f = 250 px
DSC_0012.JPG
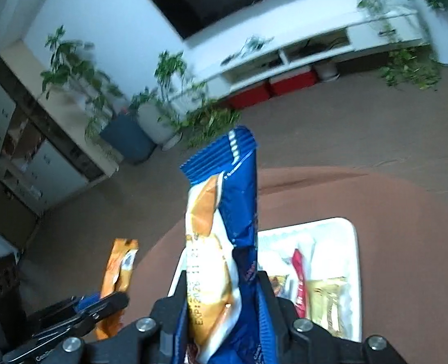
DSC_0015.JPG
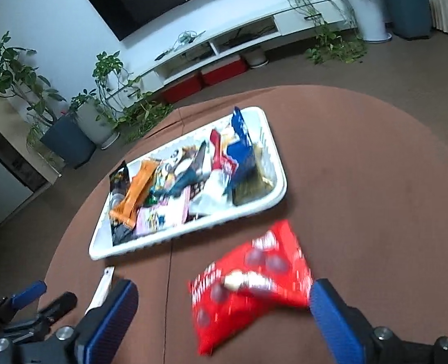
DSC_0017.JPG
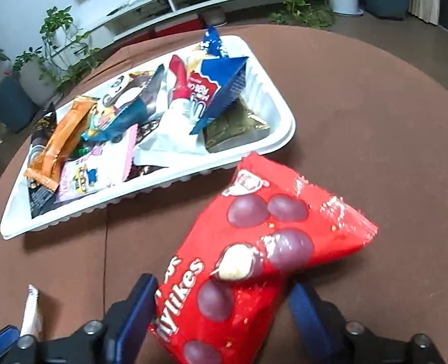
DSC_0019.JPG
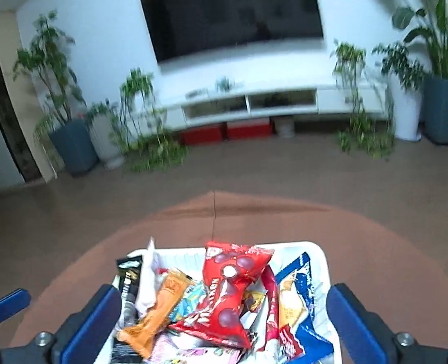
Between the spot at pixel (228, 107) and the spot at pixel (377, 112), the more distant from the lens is the spot at pixel (228, 107).
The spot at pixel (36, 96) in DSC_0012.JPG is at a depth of 191.7 centimetres.
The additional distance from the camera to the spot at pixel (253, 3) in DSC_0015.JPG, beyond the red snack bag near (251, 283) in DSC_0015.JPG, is 141.6 centimetres.
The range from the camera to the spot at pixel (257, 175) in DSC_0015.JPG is 25.4 centimetres.
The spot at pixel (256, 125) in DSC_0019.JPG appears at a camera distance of 188.2 centimetres.
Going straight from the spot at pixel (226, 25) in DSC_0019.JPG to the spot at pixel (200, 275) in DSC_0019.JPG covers 188.0 centimetres.
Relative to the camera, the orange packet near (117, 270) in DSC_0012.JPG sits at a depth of 25.5 centimetres.
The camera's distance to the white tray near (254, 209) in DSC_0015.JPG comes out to 21.8 centimetres.
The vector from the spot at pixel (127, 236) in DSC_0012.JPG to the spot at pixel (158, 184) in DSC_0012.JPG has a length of 46.5 centimetres.
